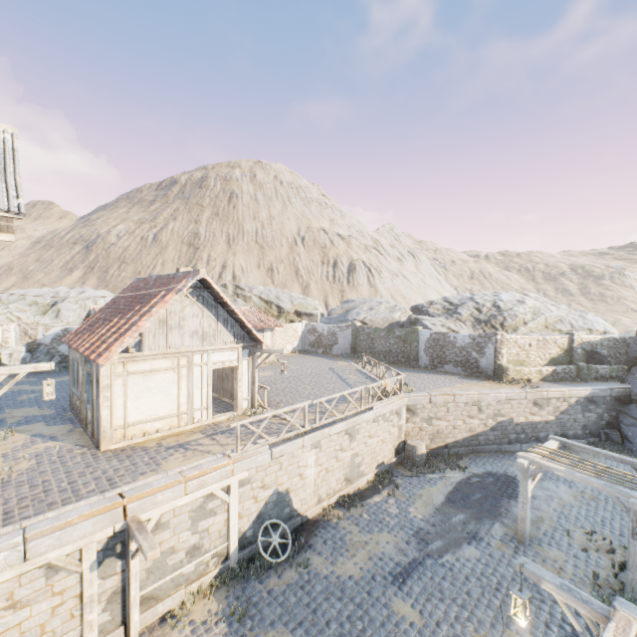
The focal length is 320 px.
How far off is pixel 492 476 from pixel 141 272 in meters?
60.1

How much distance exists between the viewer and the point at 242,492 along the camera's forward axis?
1000cm

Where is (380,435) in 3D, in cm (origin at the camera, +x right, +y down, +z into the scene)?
(303, 569, 1551)

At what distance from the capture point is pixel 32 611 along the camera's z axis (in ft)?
21.4

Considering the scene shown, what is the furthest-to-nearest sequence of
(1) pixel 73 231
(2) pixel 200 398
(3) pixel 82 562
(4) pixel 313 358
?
(1) pixel 73 231
(4) pixel 313 358
(2) pixel 200 398
(3) pixel 82 562

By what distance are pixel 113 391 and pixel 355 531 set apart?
971cm

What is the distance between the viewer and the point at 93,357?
10352 millimetres

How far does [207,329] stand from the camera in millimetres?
12586

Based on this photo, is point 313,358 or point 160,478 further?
point 313,358

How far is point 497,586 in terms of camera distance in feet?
30.6

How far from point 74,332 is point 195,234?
55848 mm

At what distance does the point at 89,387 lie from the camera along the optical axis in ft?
37.2

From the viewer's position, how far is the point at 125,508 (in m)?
7.57

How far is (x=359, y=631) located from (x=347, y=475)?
5.92 m

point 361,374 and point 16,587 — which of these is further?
point 361,374

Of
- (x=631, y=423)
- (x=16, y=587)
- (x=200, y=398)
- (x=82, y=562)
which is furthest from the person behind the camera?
(x=631, y=423)

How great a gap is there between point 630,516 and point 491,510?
16.3 ft

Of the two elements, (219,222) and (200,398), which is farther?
(219,222)

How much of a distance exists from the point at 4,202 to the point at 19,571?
27.4 feet

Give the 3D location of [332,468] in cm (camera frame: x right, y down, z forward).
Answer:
(59, 615, 1307)

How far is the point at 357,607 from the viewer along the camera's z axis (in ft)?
28.2

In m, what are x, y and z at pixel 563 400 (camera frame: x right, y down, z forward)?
(14.59, 4.88, 18.94)

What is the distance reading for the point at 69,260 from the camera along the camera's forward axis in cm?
6288
